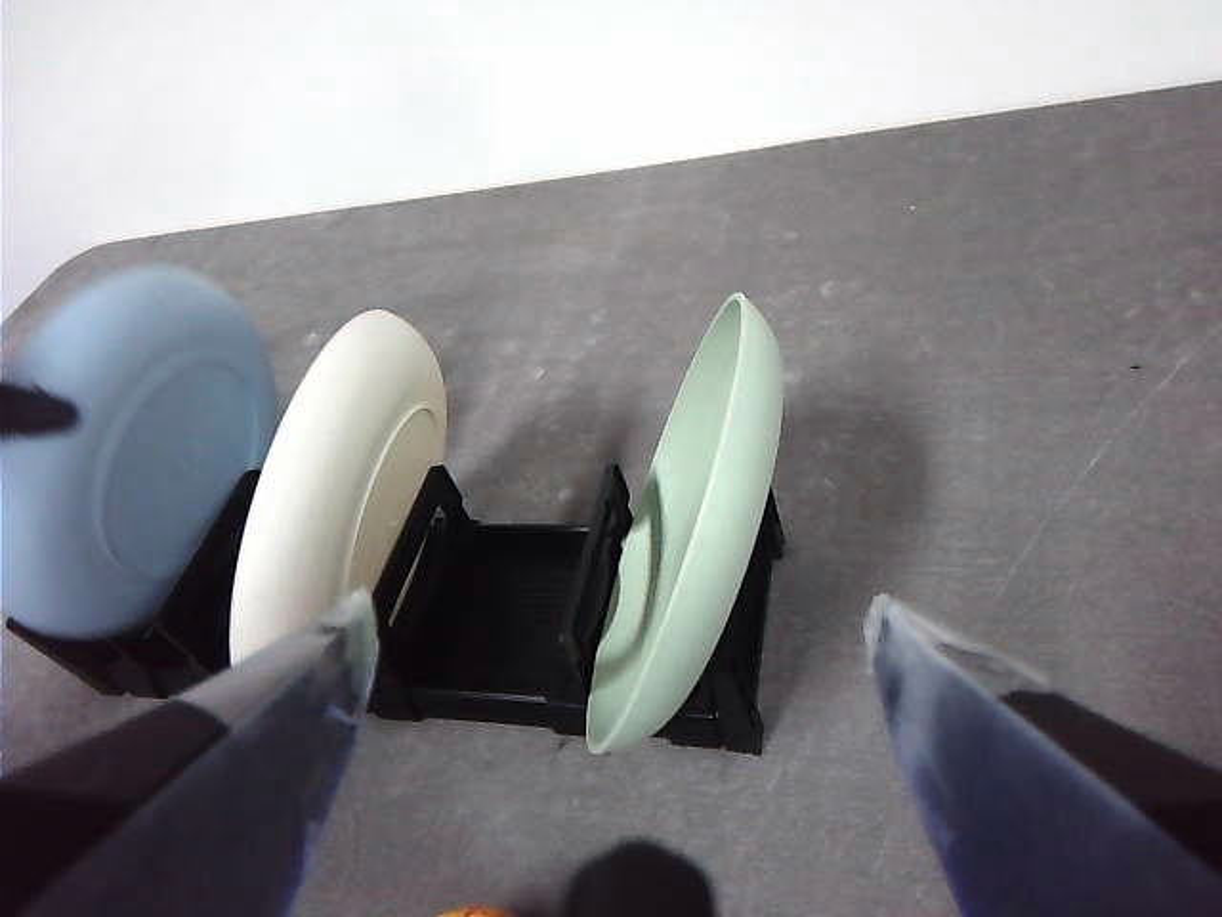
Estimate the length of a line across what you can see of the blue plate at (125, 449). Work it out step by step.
True span ≈ 18.7 cm
Edges: (92, 636), (174, 269)
Span in the image = √((174 - 92)² + (636 - 269)²) = 376 px
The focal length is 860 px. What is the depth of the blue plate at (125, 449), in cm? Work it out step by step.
Distance = focal length · true span / span in the image = 860 · 18.7 / 376 = 42.8 cm
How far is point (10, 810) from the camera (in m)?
0.06
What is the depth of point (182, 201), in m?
0.90
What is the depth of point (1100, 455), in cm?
44.2
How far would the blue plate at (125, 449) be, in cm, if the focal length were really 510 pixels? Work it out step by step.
Distance = focal length · true span / span in the image = 510 · 18.7 / 376 = 25.4 cm
